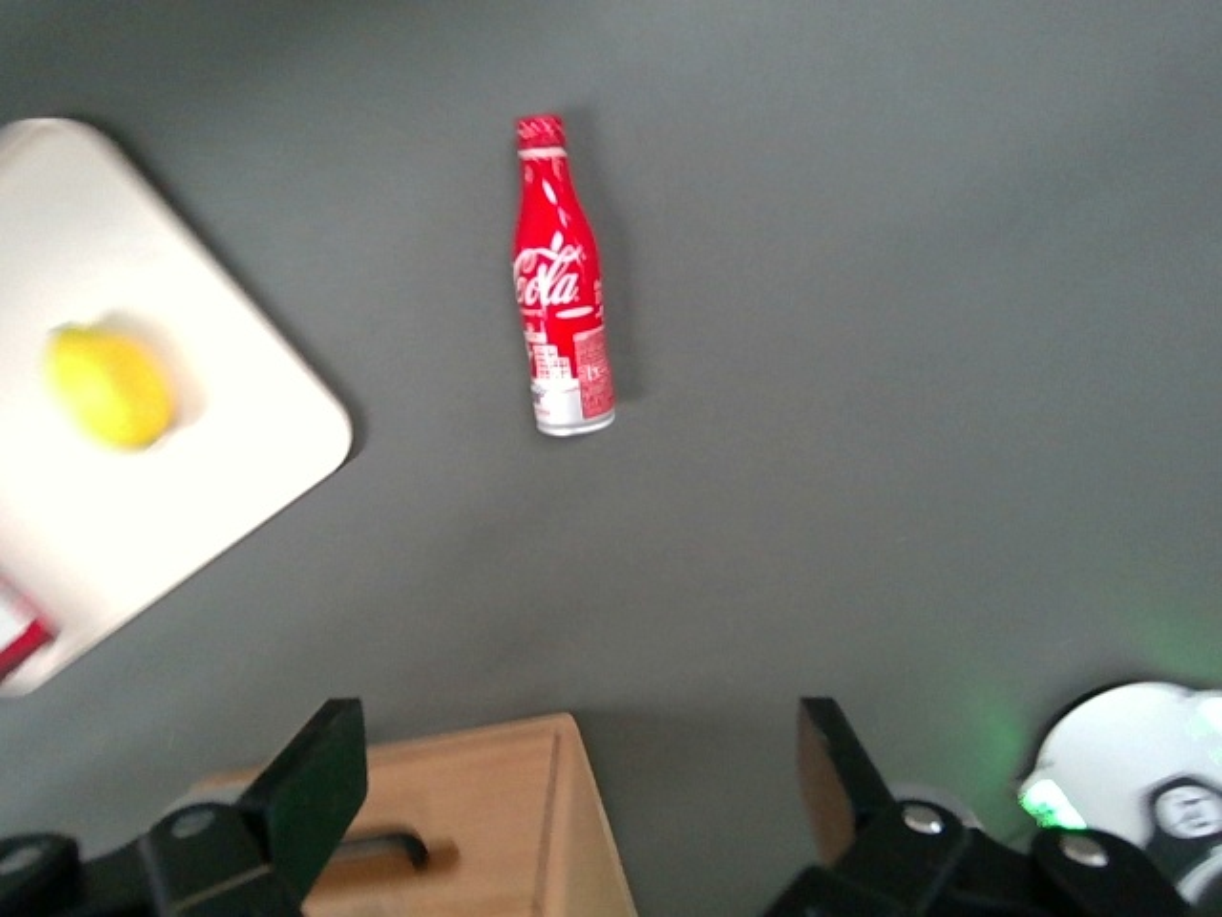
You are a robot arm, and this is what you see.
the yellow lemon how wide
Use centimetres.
5.9 cm.

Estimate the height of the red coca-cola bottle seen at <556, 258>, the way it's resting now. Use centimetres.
4.7 cm.

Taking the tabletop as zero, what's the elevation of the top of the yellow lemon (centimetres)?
5.3 cm.

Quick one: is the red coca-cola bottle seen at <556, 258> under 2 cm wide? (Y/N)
N.

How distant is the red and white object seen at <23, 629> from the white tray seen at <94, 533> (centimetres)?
10.4 cm.

